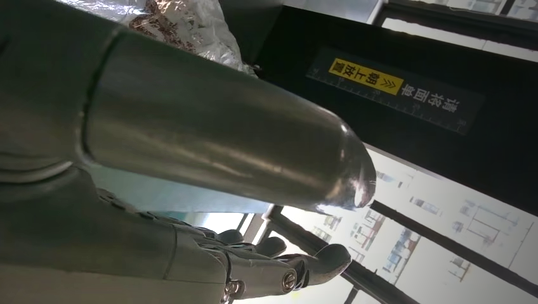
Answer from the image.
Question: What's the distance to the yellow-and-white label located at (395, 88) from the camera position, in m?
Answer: approximately 0.320 m

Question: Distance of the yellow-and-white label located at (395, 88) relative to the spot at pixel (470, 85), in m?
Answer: approximately 0.072 m

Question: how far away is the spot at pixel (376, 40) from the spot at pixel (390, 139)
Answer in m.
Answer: approximately 0.127 m

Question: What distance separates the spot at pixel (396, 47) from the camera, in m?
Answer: approximately 0.327 m

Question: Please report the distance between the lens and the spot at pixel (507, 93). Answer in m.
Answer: approximately 0.274 m

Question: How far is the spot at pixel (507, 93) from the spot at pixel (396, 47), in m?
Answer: approximately 0.122 m

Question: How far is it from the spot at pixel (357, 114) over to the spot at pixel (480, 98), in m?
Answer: approximately 0.123 m

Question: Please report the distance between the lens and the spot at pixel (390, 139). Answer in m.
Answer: approximately 0.313 m

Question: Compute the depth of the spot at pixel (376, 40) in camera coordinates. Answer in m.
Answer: approximately 0.338 m

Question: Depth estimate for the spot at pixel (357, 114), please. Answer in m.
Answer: approximately 0.333 m

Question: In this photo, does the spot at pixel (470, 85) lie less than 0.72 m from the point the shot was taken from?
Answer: yes

